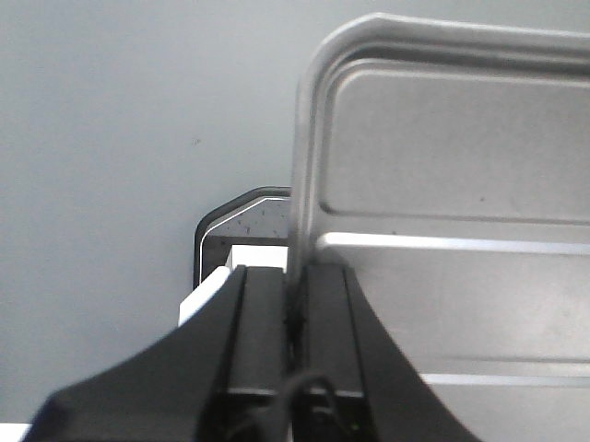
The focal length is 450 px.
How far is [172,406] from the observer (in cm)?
6.3

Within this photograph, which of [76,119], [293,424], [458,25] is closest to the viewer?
[293,424]

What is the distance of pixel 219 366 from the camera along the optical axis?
75 mm

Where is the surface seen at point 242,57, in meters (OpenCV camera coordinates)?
(-0.082, -0.287, 0.925)

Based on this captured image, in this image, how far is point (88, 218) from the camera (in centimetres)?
91.0

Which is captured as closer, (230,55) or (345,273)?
(345,273)

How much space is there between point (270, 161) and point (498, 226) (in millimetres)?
893

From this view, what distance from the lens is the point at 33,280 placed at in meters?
0.973

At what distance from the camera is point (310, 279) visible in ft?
0.369

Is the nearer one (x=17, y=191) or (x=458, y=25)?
(x=458, y=25)

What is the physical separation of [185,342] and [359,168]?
0.061m

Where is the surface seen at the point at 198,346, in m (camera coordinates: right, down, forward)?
(-0.015, 0.026, 0.081)

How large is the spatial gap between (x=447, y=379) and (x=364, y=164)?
76mm

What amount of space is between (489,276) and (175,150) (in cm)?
85.1

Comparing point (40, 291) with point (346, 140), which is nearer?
point (346, 140)

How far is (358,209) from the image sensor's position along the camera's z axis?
0.122m

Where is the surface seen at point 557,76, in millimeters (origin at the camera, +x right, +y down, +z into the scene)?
(69, -31, 118)

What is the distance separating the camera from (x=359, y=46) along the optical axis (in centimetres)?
11.3

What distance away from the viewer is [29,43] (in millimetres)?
1107

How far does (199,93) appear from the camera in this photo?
3.018 feet

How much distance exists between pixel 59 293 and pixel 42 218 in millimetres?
158

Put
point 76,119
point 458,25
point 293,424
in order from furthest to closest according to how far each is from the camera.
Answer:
1. point 76,119
2. point 458,25
3. point 293,424

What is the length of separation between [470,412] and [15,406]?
1508mm
